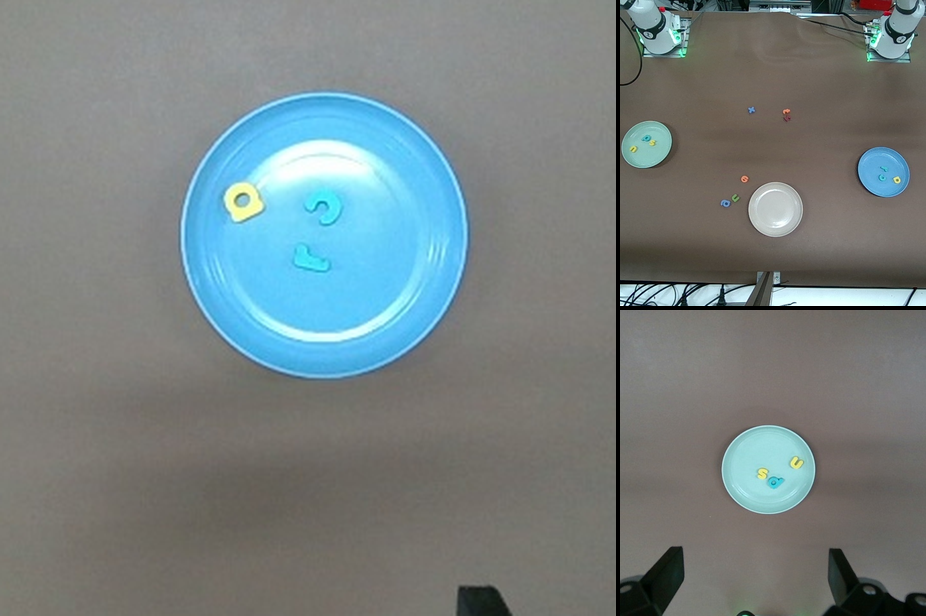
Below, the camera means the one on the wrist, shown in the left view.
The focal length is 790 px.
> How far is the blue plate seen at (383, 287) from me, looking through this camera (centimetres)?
Close to 56.7 centimetres.
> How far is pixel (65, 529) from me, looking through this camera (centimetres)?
Close to 59.3 centimetres.
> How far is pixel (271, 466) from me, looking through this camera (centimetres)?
Close to 59.0 centimetres.
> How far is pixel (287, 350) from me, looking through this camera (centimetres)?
Close to 56.5 centimetres.
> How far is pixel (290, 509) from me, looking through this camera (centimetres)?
Close to 59.5 centimetres.
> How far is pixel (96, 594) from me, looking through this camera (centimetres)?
Close to 60.0 centimetres.
